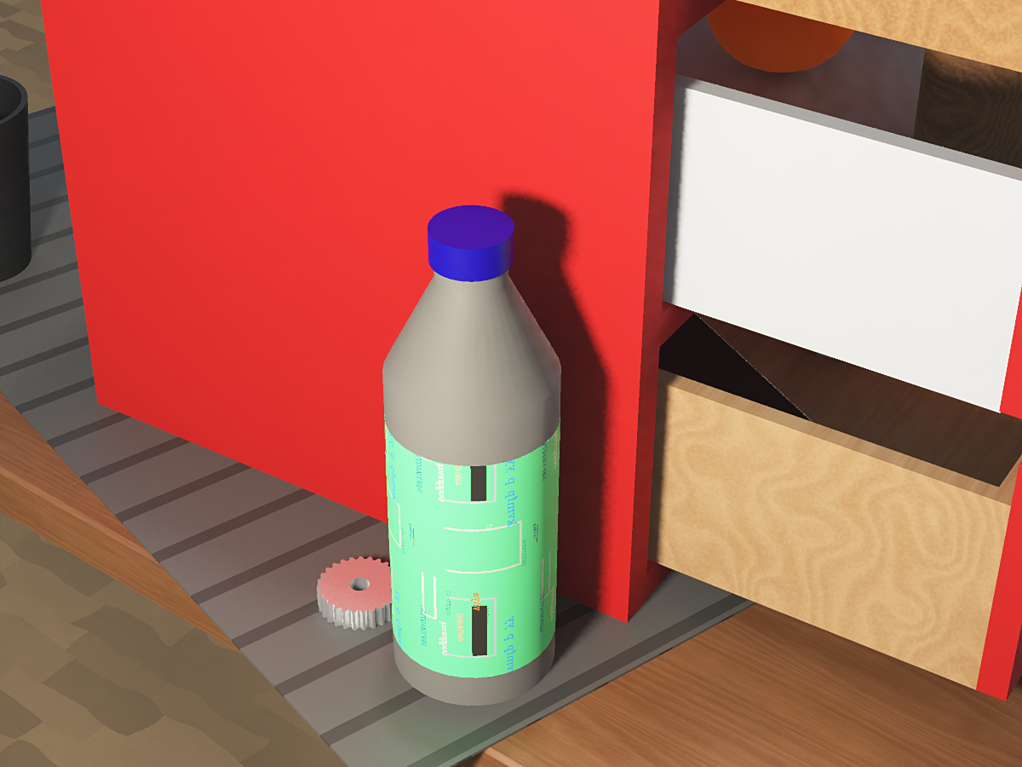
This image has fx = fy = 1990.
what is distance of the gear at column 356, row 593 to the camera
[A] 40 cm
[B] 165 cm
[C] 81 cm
[C]
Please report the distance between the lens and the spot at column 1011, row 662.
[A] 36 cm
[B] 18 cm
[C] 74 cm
[C]
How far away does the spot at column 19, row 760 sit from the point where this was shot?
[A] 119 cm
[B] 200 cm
[B]
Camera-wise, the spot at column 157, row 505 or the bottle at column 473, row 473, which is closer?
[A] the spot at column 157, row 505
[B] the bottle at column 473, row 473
[B]
